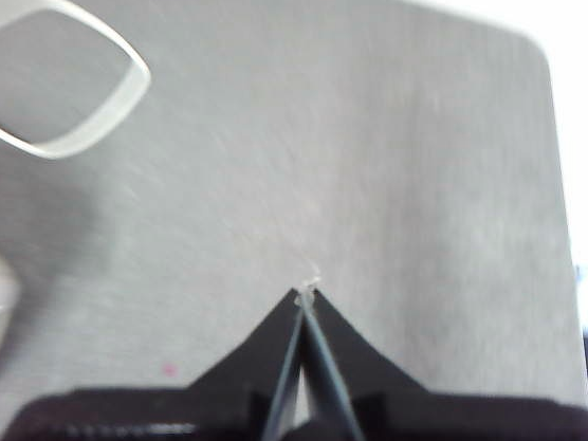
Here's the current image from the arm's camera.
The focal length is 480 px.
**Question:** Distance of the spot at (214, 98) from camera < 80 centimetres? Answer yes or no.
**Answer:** Yes.

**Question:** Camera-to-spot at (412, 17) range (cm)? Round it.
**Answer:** I'd say 65 centimetres.

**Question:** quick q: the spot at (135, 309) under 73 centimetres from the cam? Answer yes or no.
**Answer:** Yes.

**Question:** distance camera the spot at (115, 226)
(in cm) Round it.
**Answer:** That's 47 centimetres.

